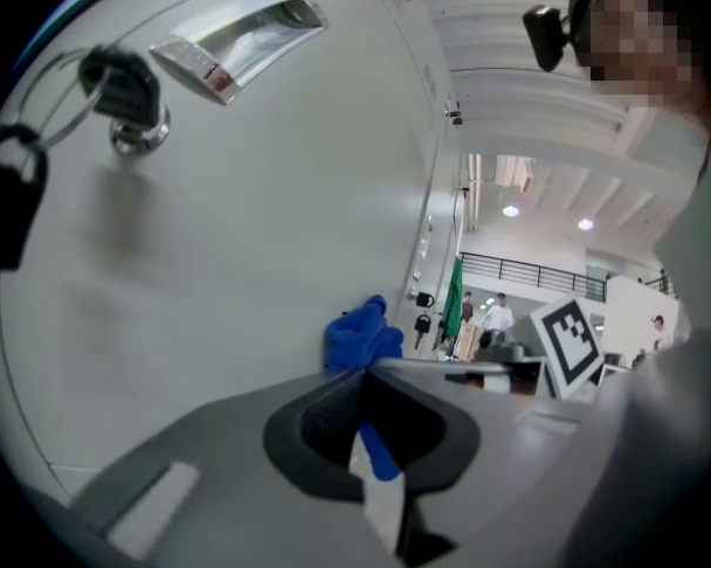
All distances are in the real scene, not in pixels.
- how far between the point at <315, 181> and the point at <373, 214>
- 6.4 cm.
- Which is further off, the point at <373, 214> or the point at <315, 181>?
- The point at <373, 214>.
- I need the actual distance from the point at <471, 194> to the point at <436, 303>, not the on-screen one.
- 541.9 cm.
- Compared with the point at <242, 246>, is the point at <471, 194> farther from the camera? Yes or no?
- Yes.
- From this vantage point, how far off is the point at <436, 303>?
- 47.9 cm.
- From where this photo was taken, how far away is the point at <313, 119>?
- 7.3 cm.
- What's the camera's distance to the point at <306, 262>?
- 9.6 cm.
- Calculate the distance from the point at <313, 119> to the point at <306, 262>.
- 8.1 cm.
